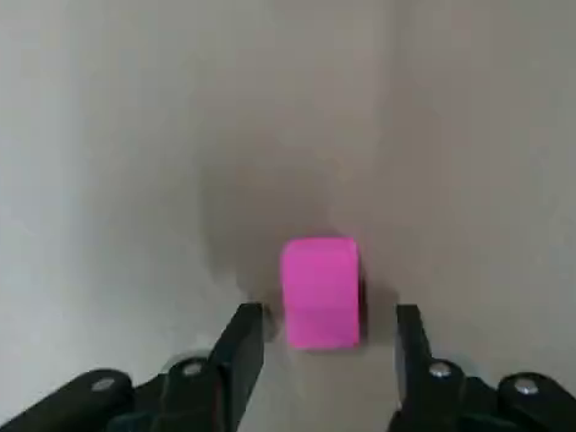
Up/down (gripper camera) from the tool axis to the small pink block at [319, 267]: up
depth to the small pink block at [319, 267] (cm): 14.6
